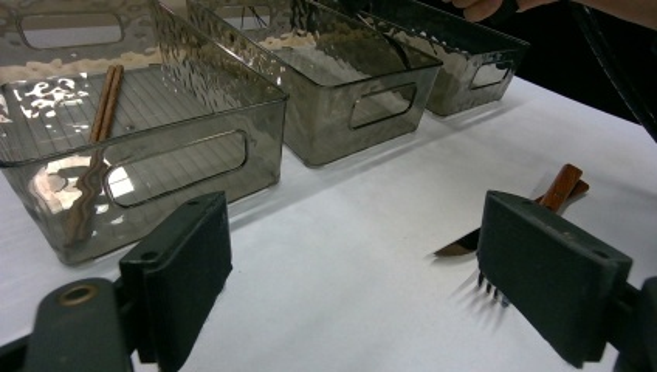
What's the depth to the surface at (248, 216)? 24.1 cm.
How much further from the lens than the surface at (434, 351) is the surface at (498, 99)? 27.8 cm.
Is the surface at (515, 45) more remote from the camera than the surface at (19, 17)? Yes.
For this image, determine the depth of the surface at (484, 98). 43.1 cm.
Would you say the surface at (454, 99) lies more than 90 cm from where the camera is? No.
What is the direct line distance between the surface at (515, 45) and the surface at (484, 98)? 7.9 cm.
